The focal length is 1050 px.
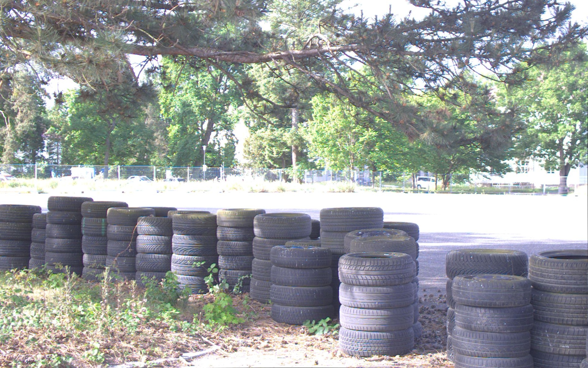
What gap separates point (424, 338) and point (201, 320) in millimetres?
2045

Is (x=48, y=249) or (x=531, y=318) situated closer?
(x=531, y=318)

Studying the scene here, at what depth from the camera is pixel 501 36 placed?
33.5 feet

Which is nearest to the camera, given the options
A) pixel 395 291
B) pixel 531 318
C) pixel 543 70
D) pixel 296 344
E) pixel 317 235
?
pixel 531 318

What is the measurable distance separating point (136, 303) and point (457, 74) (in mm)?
3988

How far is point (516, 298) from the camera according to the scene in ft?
24.1

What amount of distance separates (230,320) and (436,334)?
6.36 ft

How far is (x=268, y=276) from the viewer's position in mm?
11786

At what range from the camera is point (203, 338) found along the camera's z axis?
9.12 meters

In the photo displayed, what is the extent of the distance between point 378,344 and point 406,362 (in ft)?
0.88

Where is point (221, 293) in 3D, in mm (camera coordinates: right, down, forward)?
(-816, 1297, 12109)

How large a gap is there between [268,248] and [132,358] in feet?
12.8

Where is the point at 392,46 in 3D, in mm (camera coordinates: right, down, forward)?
(1015, -1345, 10620)

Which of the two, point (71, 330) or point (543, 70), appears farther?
point (543, 70)

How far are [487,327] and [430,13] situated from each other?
5148 millimetres

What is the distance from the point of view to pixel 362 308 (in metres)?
8.59

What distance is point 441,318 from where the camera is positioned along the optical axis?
1082 centimetres

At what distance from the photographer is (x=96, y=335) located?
8240mm

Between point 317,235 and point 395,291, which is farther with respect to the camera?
point 317,235

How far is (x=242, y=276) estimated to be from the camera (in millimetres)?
12211

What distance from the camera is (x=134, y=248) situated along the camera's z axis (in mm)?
13297

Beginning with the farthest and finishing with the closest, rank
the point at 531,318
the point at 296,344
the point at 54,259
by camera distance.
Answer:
the point at 54,259, the point at 296,344, the point at 531,318

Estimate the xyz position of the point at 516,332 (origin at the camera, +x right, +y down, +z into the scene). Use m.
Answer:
(1.58, 1.07, 7.40)
